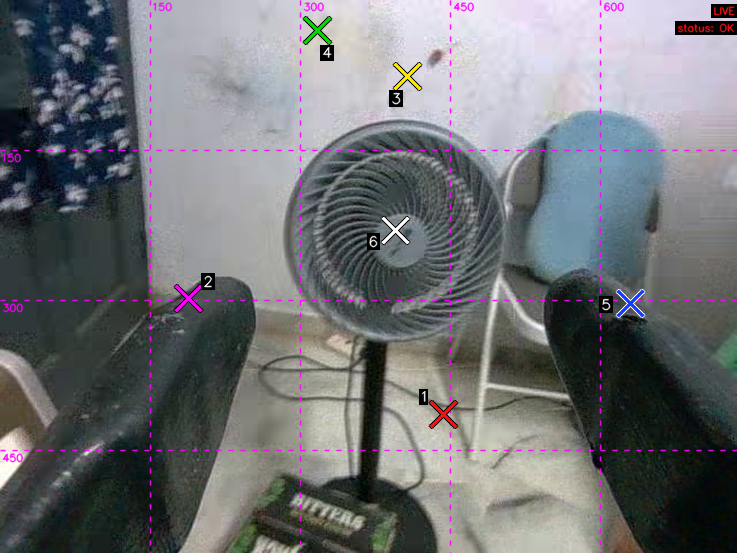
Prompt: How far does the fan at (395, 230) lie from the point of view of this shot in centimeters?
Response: 52.9

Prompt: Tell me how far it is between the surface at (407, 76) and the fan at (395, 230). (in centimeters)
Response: 72.6

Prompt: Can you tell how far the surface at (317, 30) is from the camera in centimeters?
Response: 107.2

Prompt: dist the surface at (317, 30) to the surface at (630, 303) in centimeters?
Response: 115.9

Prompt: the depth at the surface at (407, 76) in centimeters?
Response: 111.1

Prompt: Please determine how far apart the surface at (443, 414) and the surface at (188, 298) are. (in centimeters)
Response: 118.4

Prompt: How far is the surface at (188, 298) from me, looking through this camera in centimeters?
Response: 8.1

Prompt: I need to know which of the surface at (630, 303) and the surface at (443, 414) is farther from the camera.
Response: surface at (443, 414)

